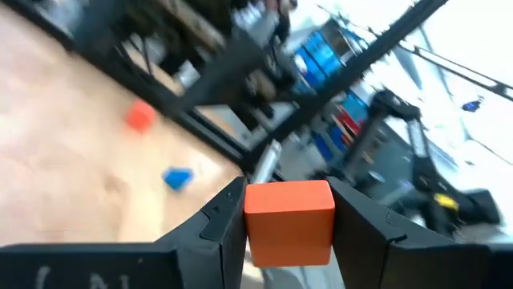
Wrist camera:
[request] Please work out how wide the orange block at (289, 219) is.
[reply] 3.0 cm
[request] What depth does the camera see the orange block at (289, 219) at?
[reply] 8.4 cm
